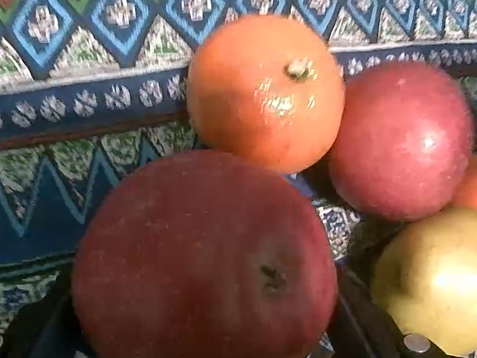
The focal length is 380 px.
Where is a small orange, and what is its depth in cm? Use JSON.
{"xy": [266, 84], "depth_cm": 12.1}
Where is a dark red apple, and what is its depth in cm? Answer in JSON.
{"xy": [204, 275], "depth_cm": 7.2}
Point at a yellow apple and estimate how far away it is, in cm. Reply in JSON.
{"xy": [443, 278], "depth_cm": 11.7}
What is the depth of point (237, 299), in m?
0.07
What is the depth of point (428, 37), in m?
0.21
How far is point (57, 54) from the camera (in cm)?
15.4
